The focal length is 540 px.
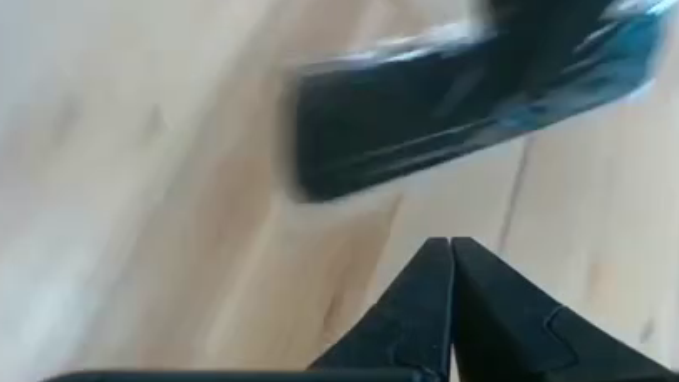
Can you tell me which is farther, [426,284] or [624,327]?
[624,327]

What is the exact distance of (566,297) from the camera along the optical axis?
0.691 feet

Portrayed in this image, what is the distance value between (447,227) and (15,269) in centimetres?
14.3

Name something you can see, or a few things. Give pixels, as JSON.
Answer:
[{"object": "slim silvery sachet", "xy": [371, 137]}]

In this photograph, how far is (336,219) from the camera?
0.20 meters

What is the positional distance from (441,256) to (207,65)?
14.4 centimetres

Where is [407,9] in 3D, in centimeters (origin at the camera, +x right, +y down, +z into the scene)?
(3.1, -8.1, 23.7)

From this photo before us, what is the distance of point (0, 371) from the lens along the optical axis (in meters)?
0.17

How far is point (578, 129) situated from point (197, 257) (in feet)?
0.56

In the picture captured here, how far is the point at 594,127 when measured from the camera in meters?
0.24

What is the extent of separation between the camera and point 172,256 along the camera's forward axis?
7.29 inches

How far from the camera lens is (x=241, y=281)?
18.7 cm

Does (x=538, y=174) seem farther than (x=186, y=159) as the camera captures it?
Yes

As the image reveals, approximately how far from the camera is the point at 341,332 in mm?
189

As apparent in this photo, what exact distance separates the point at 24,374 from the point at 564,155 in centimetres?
21.1

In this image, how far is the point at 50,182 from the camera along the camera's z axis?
0.18m

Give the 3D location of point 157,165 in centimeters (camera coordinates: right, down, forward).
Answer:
(-6.1, -0.9, 19.3)

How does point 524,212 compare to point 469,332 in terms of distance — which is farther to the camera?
point 524,212
